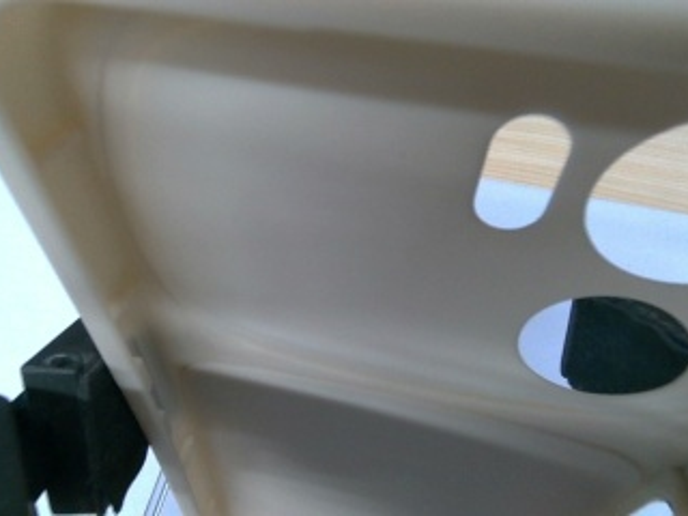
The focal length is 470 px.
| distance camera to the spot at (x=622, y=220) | 8.8 inches |
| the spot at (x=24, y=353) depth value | 8.5 inches |
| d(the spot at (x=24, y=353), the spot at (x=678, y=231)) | 12.3 inches |
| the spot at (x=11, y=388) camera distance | 8.3 inches |
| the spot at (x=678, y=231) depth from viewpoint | 8.7 inches |
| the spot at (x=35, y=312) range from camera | 8.8 inches |
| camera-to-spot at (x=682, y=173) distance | 9.2 inches |
